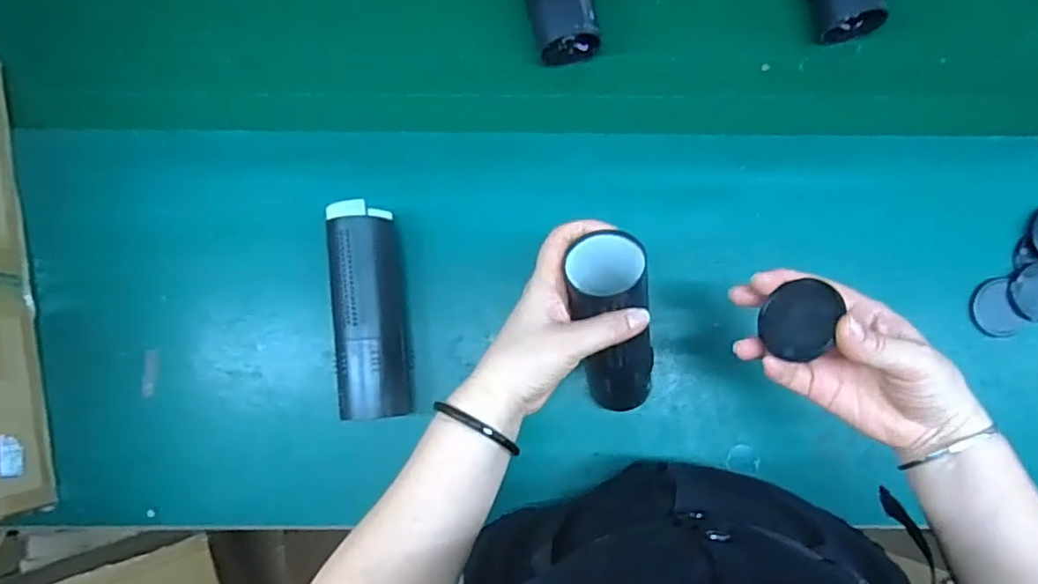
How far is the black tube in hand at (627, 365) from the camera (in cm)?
47.3
